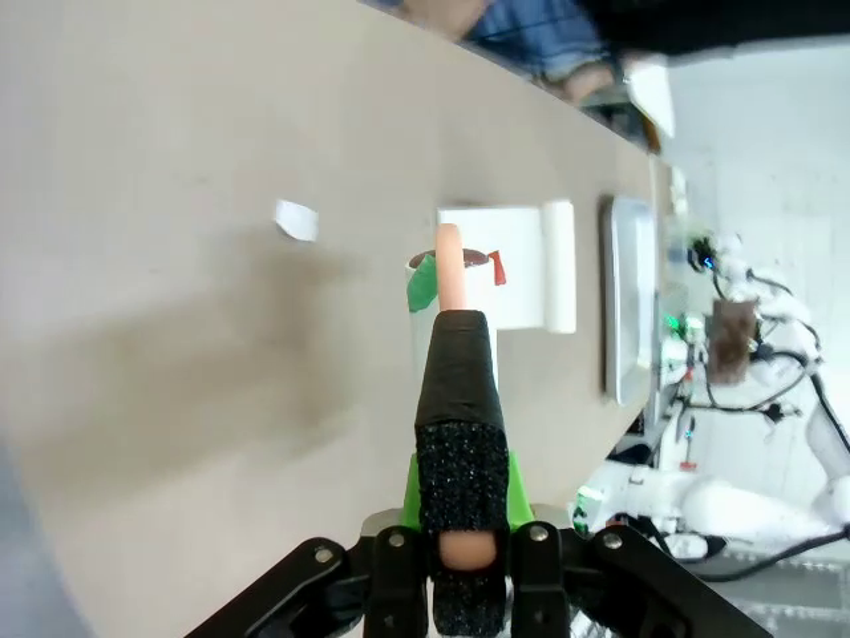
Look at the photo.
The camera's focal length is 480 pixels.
Operator: Dragging the small white scrap at x=295, y=219 to the left in the image: away from the centre or toward the centre?
Robot: away from the centre
Operator: If a robot cleared objects in order of distance from the camera, farthest first, would the handle at x=450, y=259 be cleared before the small white scrap at x=295, y=219?
Robot: no
Operator: Which sits closer to the frame's right border: the handle at x=450, y=259 or the small white scrap at x=295, y=219?
Robot: the handle
